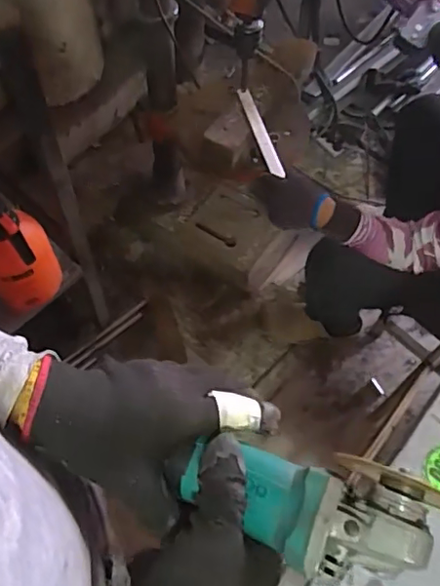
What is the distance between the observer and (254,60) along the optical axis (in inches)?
50.42

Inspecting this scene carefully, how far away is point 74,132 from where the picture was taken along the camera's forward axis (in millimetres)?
1968

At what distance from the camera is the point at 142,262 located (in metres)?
1.765

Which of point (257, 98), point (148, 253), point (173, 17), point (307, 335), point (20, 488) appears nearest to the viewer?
point (20, 488)

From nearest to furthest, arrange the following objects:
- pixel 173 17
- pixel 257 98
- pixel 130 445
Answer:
pixel 130 445 → pixel 173 17 → pixel 257 98

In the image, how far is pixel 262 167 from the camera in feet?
3.988

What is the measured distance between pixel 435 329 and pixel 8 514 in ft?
3.596

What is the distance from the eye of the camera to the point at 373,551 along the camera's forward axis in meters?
0.390

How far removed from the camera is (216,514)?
0.403m

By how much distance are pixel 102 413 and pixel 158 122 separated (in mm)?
1082

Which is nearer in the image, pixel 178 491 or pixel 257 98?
pixel 178 491

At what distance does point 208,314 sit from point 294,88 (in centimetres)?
70.7

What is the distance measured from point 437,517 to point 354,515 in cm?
20.8

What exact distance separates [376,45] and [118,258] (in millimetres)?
1140

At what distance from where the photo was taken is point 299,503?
408 mm

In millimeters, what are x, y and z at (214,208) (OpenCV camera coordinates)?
(-25, -275, 1719)

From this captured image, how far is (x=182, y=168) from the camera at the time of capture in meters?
1.735

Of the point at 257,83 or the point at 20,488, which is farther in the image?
the point at 257,83

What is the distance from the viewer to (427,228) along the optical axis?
3.496 feet

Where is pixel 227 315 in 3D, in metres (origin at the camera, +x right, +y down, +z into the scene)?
(0.014, 0.058, 1.668)

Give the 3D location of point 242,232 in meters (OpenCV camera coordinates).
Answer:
(0.061, -0.192, 1.672)

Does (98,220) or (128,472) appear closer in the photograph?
(128,472)

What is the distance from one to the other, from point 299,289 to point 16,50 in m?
1.109
